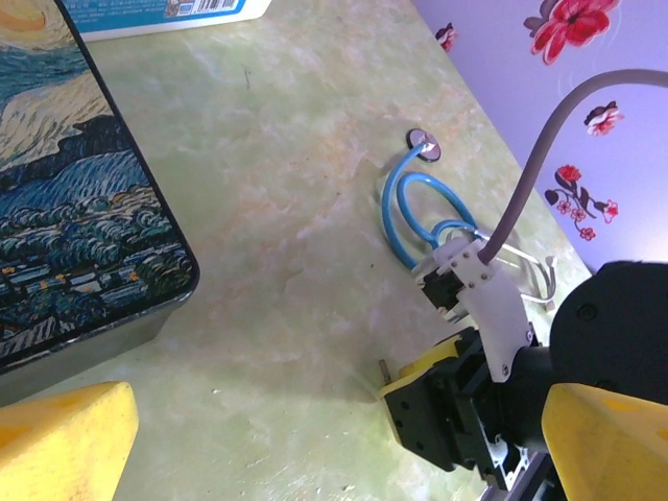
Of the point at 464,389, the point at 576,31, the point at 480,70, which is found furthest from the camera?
the point at 480,70

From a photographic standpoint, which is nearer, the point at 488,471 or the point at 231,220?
the point at 488,471

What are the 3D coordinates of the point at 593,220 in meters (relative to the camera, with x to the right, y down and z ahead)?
(0.384, -0.044, 0.602)

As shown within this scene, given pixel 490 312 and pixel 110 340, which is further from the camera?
pixel 490 312

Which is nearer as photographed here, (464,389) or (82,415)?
(82,415)

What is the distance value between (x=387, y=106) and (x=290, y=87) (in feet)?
0.41

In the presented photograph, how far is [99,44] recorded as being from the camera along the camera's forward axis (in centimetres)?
30.7

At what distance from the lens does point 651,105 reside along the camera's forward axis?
0.51 m

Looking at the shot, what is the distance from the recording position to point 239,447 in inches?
9.53

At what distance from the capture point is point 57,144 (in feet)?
0.57

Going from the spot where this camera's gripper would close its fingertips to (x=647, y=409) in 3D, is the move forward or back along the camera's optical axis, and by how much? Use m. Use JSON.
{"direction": "back", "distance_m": 0.019}

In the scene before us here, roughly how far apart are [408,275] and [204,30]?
0.949ft

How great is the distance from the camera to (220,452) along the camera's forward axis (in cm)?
23.6

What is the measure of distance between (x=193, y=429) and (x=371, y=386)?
13.0 centimetres

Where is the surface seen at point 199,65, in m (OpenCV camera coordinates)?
(-0.115, -0.159, 0.349)

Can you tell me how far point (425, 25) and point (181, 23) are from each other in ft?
1.34

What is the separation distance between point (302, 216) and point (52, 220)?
198 mm

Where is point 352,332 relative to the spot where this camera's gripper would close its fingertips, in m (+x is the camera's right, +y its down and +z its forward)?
(0.013, 0.034, 0.222)

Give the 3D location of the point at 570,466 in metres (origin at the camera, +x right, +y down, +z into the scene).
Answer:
(0.049, 0.045, 0.085)

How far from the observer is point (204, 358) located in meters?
0.25

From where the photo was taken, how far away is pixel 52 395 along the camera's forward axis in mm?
207

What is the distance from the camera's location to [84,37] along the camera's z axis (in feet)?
0.95

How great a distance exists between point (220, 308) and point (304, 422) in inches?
3.65

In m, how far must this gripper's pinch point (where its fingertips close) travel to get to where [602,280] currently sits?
0.11

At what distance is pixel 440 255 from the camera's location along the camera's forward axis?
0.23m

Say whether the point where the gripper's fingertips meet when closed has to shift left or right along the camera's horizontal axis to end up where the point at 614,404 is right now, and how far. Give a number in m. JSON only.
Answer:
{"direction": "right", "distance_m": 0.053}

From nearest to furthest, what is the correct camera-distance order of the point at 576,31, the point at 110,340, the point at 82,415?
the point at 82,415 < the point at 110,340 < the point at 576,31
